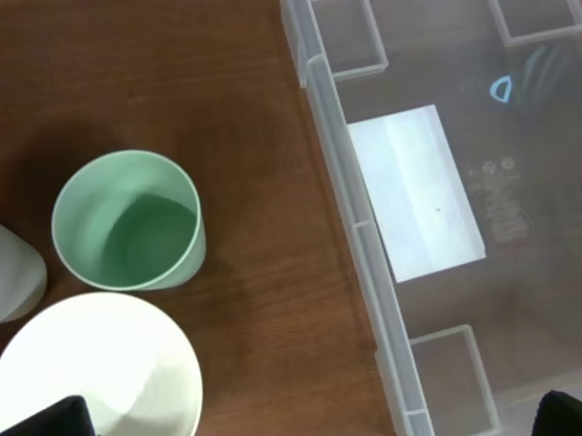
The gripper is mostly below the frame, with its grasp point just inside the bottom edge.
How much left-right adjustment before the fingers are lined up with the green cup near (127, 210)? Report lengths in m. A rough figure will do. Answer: left: 0.13
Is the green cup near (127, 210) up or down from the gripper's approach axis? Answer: down
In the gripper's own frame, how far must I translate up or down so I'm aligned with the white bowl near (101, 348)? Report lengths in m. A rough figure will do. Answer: down: 0.12
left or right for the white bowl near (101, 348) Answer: left
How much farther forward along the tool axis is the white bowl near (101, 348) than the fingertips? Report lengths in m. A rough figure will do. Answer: 0.18
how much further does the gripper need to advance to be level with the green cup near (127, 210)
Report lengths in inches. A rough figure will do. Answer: 9
